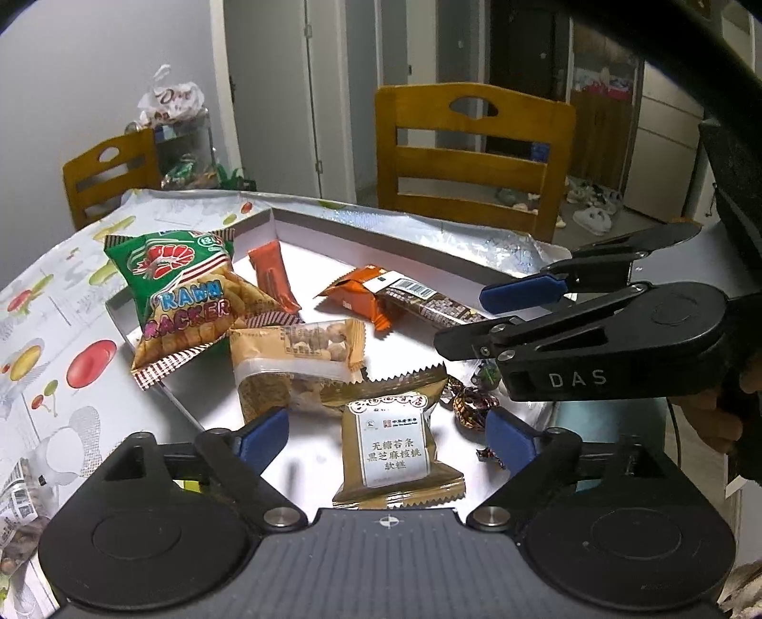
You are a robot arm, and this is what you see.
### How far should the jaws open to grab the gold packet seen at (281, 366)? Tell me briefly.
The true width of the gold packet seen at (281, 366) is 4.4 cm.

